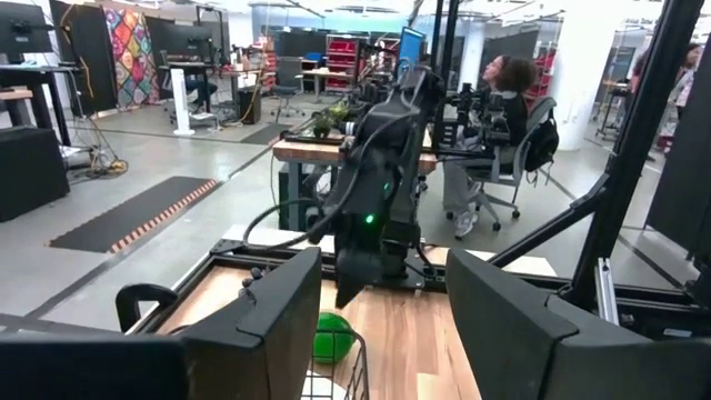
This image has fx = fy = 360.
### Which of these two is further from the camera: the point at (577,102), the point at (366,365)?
The point at (577,102) is farther.

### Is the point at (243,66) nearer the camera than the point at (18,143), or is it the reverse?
The point at (18,143), it seems.

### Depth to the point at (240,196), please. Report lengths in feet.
About 10.5 feet.

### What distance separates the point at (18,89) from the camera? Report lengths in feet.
About 10.0 feet from the camera.

